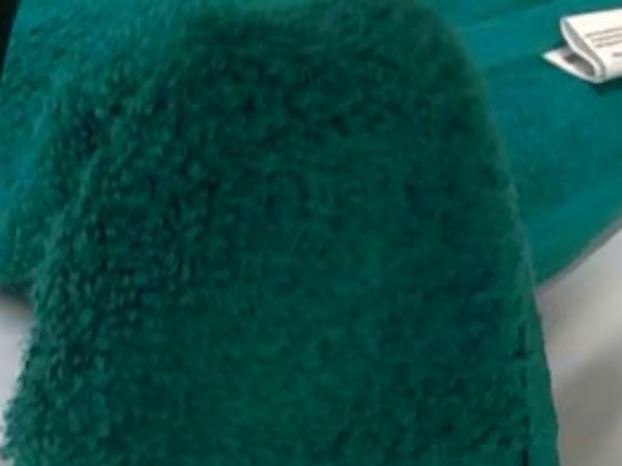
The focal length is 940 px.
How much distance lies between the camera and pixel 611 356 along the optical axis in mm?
229

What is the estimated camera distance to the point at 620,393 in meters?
0.219

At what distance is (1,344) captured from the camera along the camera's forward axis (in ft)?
0.590

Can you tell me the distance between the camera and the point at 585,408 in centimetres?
21.2

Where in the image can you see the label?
[613,43]
